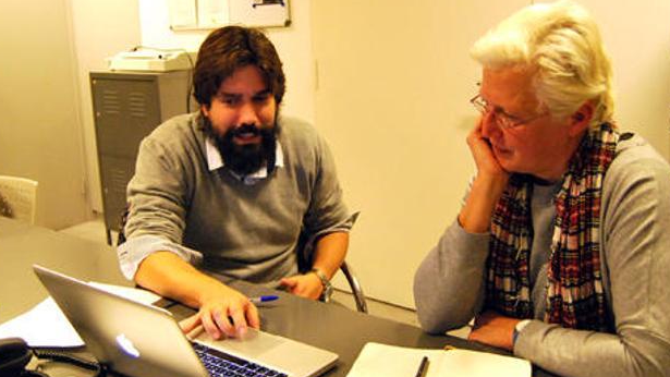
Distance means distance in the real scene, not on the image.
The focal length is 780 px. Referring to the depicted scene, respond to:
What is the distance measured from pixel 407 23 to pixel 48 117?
2.93 meters

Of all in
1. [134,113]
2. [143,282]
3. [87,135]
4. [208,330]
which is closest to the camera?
[208,330]

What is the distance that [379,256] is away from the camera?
150 inches

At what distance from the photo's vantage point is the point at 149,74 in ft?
13.9

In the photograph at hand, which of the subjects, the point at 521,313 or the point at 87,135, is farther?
the point at 87,135

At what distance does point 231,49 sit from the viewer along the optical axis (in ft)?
6.64

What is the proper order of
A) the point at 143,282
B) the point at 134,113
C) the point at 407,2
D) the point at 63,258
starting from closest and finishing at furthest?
1. the point at 143,282
2. the point at 63,258
3. the point at 407,2
4. the point at 134,113

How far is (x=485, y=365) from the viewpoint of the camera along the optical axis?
1.29 m

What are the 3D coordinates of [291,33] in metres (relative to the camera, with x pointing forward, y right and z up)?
(3.97, -0.22, 0.79)

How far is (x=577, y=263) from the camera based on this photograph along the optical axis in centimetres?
139

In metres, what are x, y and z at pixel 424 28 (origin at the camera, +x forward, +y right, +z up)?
(3.42, 0.39, 0.69)

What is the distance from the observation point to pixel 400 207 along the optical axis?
12.0 feet

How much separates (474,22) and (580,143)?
1929 millimetres

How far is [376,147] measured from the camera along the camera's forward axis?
3.71 m

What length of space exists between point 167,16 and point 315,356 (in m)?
3.59

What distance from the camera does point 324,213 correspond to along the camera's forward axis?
7.42 feet

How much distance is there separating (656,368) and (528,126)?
455 mm

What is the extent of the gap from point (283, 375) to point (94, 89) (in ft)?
11.9

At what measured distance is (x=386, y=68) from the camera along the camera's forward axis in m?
3.59

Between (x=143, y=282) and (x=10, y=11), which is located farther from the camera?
(x=10, y=11)

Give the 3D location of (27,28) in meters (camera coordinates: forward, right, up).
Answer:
(5.12, -2.01, 1.05)

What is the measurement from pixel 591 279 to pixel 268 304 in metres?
0.68

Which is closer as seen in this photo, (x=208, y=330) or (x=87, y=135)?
(x=208, y=330)
